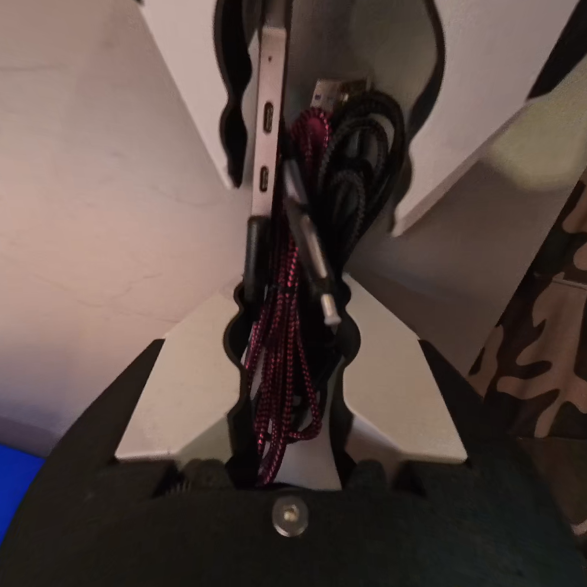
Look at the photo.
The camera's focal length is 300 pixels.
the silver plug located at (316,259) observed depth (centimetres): 10
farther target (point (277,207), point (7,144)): point (7,144)
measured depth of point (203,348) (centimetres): 9
